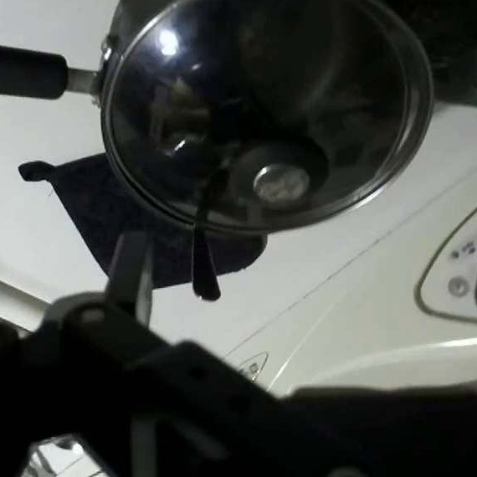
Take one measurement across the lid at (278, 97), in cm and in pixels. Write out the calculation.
Real span ≈ 19.5 cm
Edges: (105, 137), (427, 64)
Span in pixels = sqrt((427 - 105)^2 + (137 - 64)^2) = 330 px
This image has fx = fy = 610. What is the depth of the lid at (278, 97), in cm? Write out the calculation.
Depth = focal length * real span / span in pixels = 610 * 19.5 / 330 = 36.0 cm
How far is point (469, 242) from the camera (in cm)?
56.3
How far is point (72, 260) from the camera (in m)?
0.588
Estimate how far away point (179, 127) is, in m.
0.369
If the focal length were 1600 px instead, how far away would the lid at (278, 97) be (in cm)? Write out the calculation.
Depth = focal length * real span / span in pixels = 1600 * 19.5 / 330 = 94.5 cm
